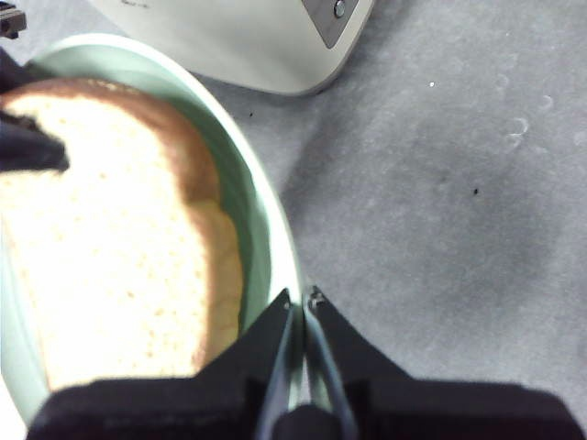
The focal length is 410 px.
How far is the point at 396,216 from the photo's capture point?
12.13 inches

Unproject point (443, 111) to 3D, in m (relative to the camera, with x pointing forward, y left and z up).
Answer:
(0.310, -0.107, 0.080)

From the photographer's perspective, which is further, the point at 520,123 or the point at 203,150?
the point at 520,123

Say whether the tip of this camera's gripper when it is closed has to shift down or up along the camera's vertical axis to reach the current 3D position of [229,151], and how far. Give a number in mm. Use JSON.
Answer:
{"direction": "up", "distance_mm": 52}

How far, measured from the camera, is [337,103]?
36.0 centimetres

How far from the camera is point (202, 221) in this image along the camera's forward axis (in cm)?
15.2

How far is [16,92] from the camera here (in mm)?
176

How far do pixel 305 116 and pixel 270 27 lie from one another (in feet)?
0.328

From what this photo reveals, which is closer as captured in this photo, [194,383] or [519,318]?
[194,383]

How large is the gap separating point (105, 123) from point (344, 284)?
0.695 ft

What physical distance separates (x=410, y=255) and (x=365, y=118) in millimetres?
120

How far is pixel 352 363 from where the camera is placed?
85mm

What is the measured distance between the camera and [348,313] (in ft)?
1.021

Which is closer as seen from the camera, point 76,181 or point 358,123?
point 76,181

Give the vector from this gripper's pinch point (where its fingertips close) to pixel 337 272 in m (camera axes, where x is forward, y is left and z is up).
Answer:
(0.188, -0.028, -0.016)

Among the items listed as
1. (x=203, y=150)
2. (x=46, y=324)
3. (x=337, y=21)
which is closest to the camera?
(x=203, y=150)

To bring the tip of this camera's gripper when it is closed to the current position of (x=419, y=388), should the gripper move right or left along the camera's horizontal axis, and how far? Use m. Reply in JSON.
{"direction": "right", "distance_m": 0.017}

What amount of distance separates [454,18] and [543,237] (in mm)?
186

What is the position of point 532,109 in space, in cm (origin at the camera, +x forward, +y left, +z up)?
(28.2, -15.7, 7.4)

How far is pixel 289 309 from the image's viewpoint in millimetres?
112

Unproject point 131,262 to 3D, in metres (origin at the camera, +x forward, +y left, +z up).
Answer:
(0.163, 0.066, -0.017)

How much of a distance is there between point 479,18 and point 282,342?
324 mm

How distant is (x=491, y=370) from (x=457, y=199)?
0.377 ft

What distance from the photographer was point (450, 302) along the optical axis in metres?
0.283

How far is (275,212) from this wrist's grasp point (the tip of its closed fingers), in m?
0.029

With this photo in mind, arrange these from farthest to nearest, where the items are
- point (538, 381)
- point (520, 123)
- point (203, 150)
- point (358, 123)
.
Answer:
point (358, 123), point (520, 123), point (538, 381), point (203, 150)

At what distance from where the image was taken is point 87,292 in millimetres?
174
